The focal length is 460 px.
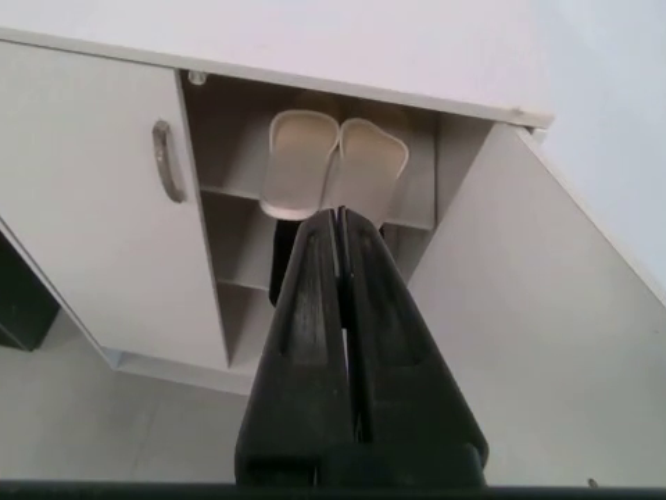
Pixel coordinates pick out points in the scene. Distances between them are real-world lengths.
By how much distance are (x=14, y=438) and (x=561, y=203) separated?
114.0 centimetres

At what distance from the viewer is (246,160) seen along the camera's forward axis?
0.611 m

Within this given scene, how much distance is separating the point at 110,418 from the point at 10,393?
243mm

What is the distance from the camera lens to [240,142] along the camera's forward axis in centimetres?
62.5

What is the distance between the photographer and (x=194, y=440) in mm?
985

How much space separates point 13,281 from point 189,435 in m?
0.499

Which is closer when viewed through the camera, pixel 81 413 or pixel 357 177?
pixel 357 177

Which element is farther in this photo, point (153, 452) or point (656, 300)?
point (153, 452)

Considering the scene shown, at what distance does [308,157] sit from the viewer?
1.969ft

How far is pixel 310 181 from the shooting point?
0.584m

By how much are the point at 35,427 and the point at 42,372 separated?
123 millimetres

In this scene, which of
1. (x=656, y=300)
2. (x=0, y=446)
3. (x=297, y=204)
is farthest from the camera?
(x=0, y=446)

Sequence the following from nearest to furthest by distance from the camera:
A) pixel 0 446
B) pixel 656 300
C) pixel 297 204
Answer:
1. pixel 656 300
2. pixel 297 204
3. pixel 0 446

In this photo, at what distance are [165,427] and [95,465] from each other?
0.524 ft

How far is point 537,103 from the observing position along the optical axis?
1.213ft

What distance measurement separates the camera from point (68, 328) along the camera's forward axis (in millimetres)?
1077

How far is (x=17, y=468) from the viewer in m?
0.901

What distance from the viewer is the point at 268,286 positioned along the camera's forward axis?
0.785m

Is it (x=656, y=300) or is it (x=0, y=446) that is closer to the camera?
(x=656, y=300)

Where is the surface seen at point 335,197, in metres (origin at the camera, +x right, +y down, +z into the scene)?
(0.001, -0.066, 0.572)

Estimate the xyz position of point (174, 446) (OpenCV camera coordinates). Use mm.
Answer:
(-351, 433, 973)

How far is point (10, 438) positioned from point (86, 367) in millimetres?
203

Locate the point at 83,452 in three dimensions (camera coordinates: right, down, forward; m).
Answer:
(-0.540, 0.438, 0.943)
